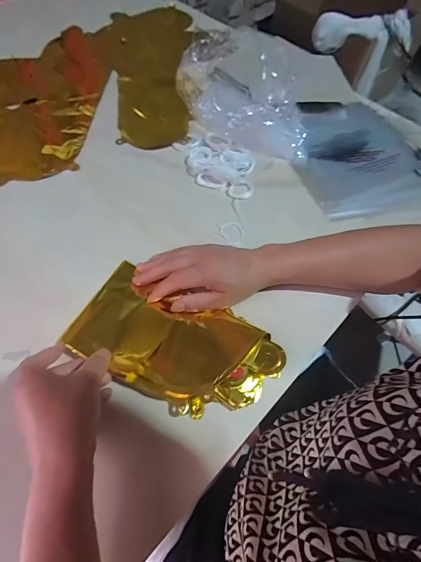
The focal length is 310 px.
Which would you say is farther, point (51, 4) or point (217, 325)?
point (51, 4)

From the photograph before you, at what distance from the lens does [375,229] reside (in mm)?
406

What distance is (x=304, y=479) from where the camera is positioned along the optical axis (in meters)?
0.292

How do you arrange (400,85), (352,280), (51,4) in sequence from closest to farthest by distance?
(352,280) < (51,4) < (400,85)

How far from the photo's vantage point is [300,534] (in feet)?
0.752

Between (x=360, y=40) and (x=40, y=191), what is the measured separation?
1.429 metres

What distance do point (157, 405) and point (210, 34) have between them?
54.0 cm

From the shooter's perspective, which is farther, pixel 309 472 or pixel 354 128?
pixel 354 128

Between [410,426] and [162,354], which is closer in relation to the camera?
[410,426]

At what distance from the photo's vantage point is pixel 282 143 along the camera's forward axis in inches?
20.48

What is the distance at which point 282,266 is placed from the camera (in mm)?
374

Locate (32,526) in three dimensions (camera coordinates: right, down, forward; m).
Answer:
(-0.110, 0.151, 0.177)

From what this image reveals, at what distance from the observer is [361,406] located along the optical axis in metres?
0.282

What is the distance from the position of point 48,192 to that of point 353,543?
51.3cm

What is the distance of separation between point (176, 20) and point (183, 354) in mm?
829

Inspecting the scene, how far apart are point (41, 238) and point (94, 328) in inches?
6.91

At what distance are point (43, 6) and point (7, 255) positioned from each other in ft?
2.541

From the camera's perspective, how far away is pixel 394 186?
20.46 inches

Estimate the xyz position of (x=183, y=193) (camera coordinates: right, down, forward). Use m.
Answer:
(-0.044, -0.131, 0.477)

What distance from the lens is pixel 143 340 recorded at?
345 mm

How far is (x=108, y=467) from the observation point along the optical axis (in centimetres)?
28.4

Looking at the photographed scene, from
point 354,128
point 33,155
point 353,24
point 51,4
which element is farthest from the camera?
point 353,24

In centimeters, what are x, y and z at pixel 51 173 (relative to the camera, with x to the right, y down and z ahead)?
(-24.2, -16.1, 46.5)
